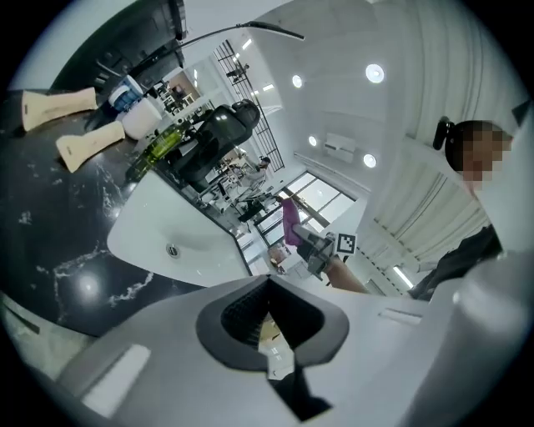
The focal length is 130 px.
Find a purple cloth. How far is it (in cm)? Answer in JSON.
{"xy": [289, 213], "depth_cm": 38.8}
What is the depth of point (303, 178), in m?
6.790
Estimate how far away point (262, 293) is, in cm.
8.9
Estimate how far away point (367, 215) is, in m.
2.220
